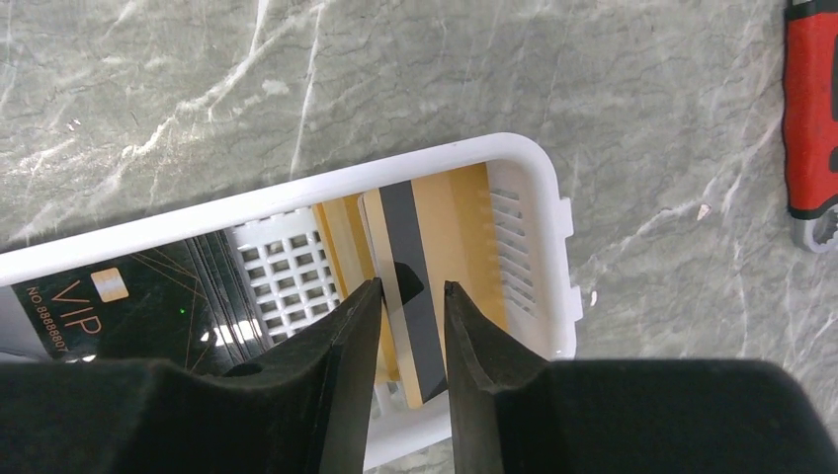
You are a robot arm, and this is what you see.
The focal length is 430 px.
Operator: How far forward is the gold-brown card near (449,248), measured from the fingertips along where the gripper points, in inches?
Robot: About 1.1 inches.
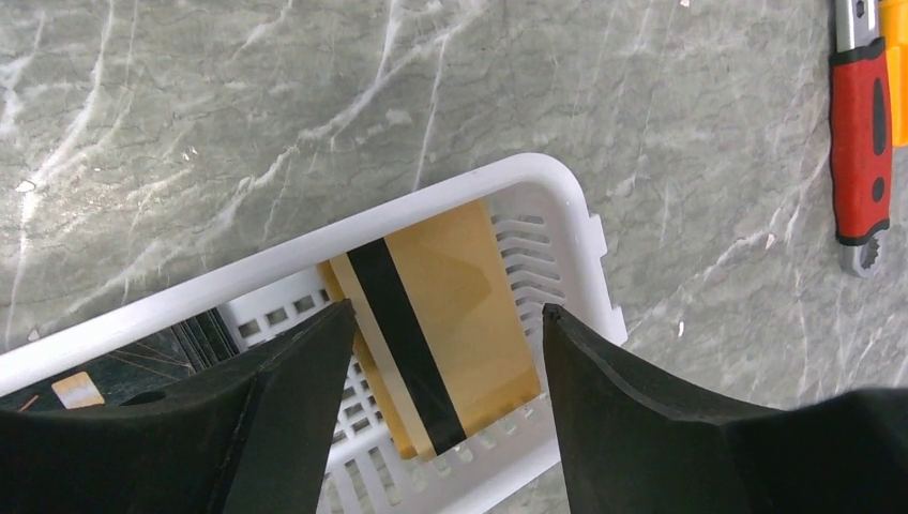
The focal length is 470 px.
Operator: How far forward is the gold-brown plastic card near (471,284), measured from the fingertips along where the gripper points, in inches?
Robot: About 0.8 inches.
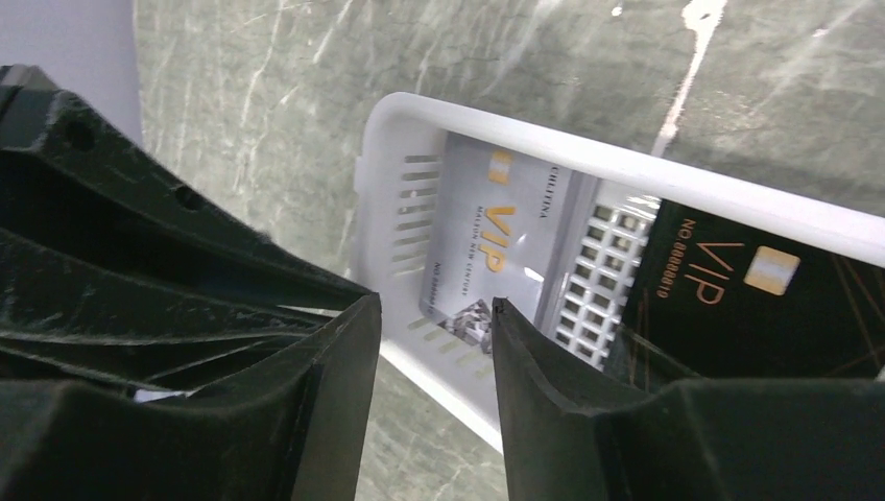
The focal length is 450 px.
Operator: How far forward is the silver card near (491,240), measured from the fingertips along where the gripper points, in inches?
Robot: About 1.3 inches.
